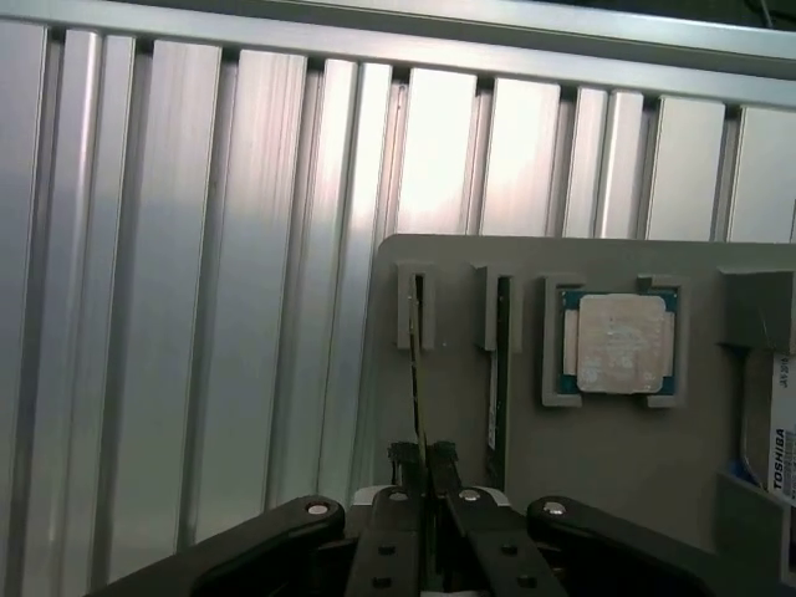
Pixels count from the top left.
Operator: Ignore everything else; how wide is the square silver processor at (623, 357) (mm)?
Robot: Probably around 43 millimetres.
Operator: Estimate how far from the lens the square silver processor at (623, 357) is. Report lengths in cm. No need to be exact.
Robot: About 21 centimetres from the camera.
